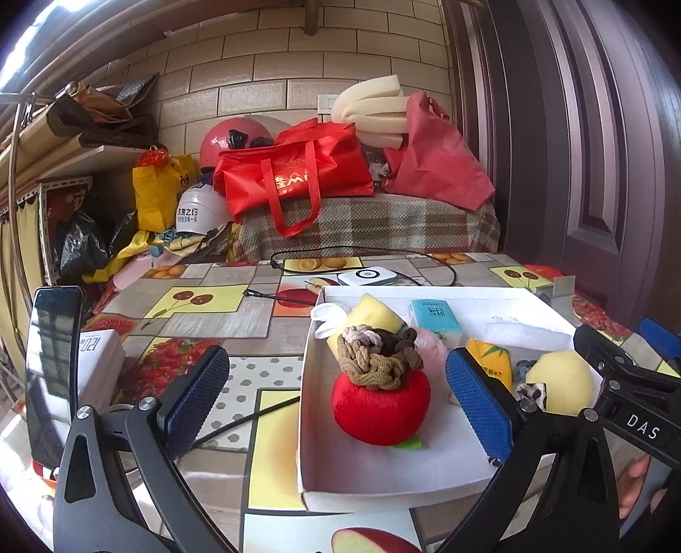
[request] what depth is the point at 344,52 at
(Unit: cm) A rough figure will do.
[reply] 75
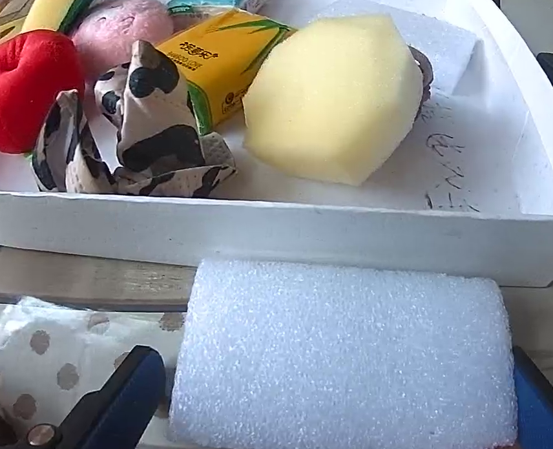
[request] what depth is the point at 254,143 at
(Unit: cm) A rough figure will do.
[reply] 14
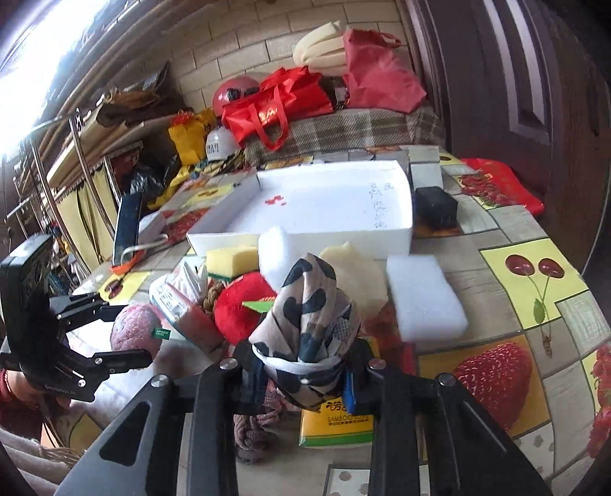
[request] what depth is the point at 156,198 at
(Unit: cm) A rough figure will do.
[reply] 102
